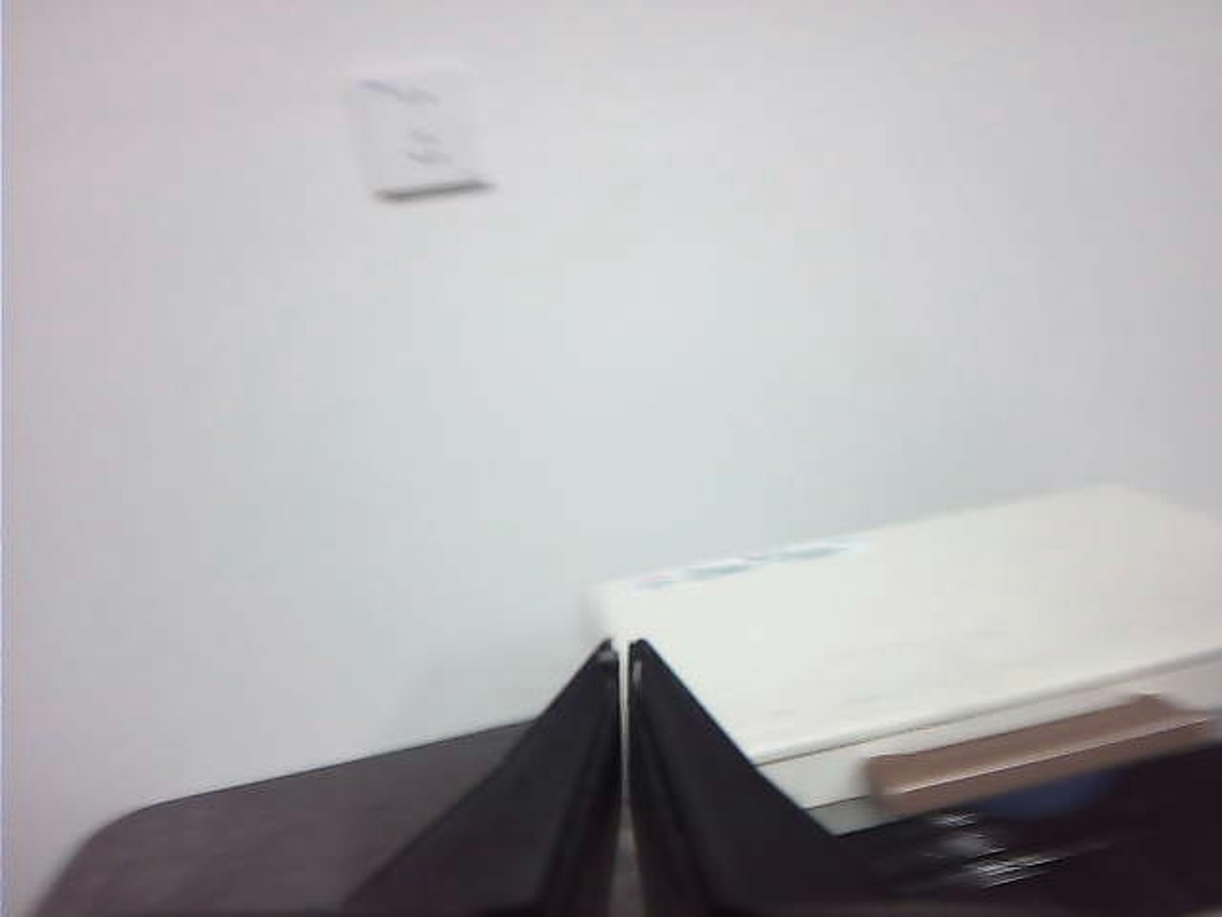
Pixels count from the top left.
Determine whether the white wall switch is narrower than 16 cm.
Yes
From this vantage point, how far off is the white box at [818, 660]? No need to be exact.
Around 40 cm.
